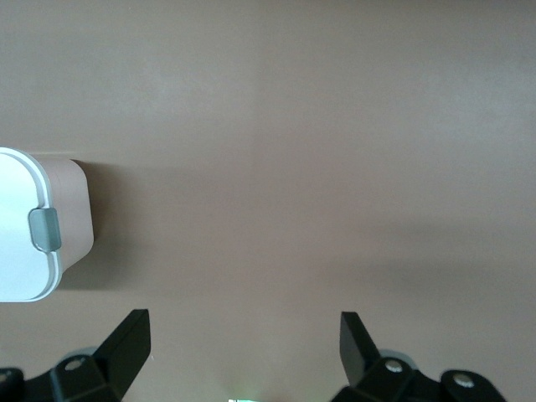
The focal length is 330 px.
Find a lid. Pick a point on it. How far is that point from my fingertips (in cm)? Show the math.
Where the fingertips would meet: pixel (248, 320), depth ~ 16.4 cm
Lid: pixel (30, 240), depth ~ 47.0 cm
Ahead = object depth - fingertip depth = 47.0 - 16.4 = 30.6 cm
Right of the fingertips ~ -34.0 cm
Down from the fingertips ~ -0.3 cm
Total distance = sqrt(ahead**2 + right**2 + down**2) = sqrt(30.6**2 + (-34.0)**2 + (-0.3)**2) = 45.7 cm
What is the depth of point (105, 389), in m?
0.095
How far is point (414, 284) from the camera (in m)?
0.607
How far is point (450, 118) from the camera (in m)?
0.549
